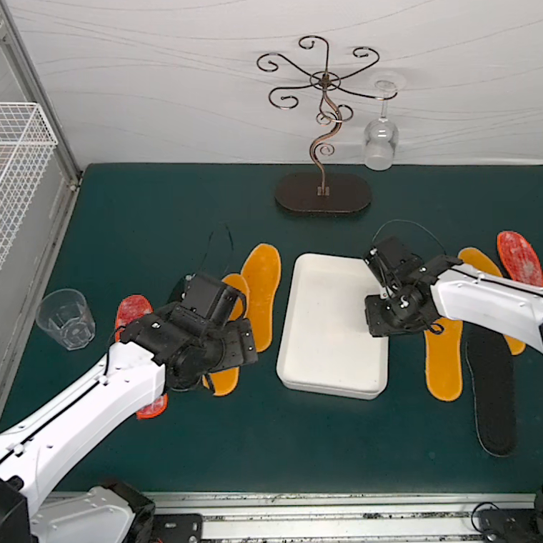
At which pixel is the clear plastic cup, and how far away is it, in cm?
(48, 308), 94.5 cm
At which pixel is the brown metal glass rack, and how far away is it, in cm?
(297, 193), 118.3 cm
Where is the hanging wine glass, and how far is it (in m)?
(381, 136), 0.990 m
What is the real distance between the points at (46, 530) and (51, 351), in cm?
49.1
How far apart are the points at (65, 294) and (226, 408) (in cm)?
34.7
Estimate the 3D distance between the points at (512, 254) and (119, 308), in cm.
79.3
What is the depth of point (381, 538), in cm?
76.8
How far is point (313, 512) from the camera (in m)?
0.781
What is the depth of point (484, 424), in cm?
85.5
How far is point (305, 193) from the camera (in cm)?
116.9
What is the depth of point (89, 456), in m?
0.502
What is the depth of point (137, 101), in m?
1.116
